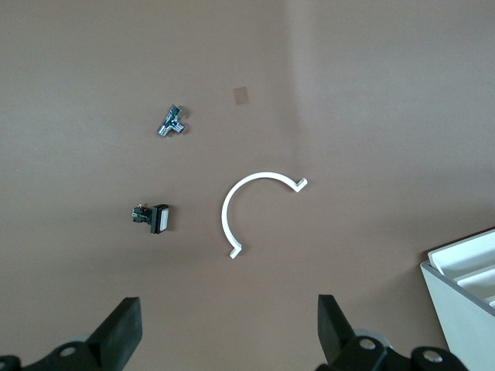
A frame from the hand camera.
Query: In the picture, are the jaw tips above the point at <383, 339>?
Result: Yes
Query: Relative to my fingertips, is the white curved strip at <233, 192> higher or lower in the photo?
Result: Higher
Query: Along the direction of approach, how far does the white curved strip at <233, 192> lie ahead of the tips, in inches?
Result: About 15.7 inches
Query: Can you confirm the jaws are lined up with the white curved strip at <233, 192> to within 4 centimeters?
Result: Yes
